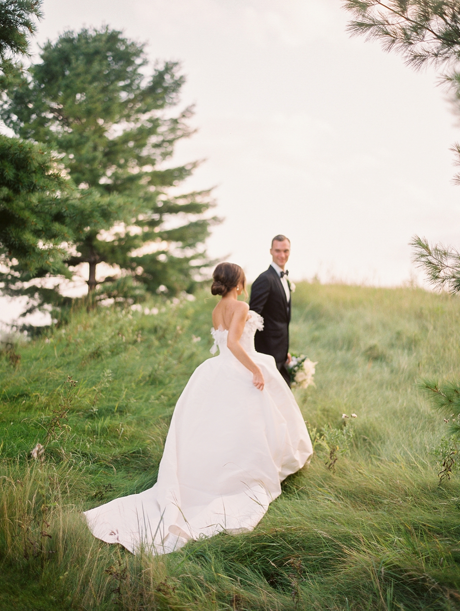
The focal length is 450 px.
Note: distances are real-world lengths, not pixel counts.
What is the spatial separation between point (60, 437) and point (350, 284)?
1047 centimetres

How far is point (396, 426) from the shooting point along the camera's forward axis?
20.0 ft

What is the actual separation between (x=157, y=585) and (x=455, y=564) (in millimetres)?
1841

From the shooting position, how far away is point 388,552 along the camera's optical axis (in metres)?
2.90

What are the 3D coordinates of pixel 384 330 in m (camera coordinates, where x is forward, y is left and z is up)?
(10.34, -3.58, -0.58)

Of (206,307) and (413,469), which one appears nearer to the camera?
(413,469)

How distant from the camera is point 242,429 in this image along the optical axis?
4297mm

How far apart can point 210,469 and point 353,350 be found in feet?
20.2

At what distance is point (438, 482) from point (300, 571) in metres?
1.91

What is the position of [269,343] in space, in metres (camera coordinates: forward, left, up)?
(5.97, -0.53, -0.51)

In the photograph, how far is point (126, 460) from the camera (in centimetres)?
522

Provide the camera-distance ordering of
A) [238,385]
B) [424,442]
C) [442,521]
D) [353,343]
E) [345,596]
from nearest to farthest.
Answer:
[345,596] → [442,521] → [238,385] → [424,442] → [353,343]

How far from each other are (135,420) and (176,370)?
2.12 meters

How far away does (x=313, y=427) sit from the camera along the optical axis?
6238 millimetres

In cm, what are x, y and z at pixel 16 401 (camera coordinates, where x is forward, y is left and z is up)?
(594, 284, -128)

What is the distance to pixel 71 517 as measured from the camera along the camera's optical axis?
3453mm

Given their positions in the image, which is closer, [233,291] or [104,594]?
[104,594]

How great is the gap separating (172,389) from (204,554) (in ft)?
13.4

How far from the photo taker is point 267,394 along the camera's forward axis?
14.8 feet

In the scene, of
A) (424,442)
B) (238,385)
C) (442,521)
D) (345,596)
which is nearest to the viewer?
(345,596)

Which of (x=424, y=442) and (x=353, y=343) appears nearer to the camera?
(x=424, y=442)

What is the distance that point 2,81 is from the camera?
526cm

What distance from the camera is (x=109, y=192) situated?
46.3 ft
